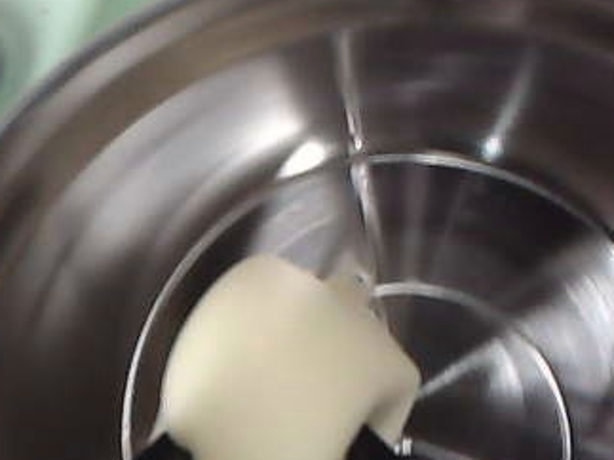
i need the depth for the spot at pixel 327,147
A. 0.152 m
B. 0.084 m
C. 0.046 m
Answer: A. 0.152 m
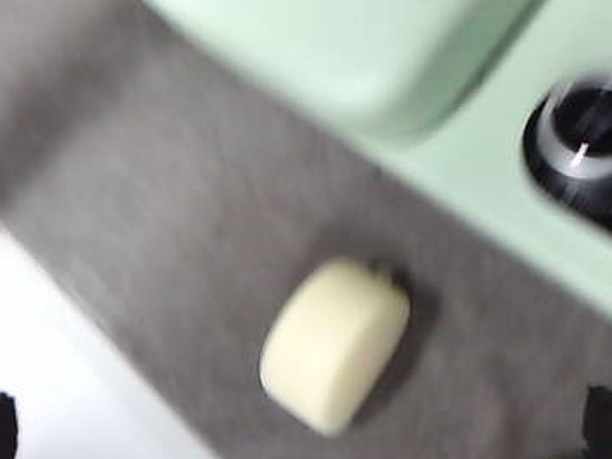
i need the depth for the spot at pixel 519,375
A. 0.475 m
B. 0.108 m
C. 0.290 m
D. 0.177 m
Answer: C. 0.290 m
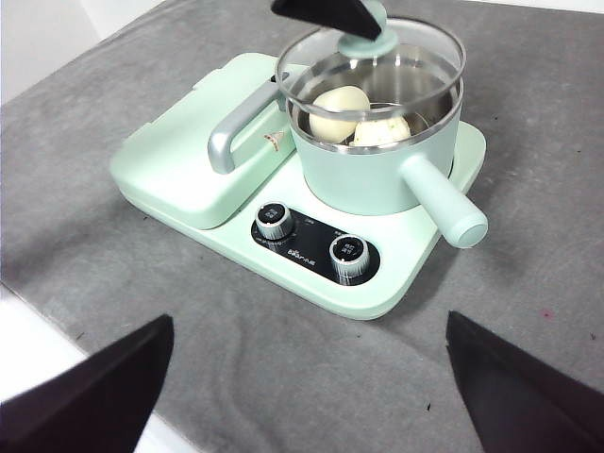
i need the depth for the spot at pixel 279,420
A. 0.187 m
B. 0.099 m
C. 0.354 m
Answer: C. 0.354 m
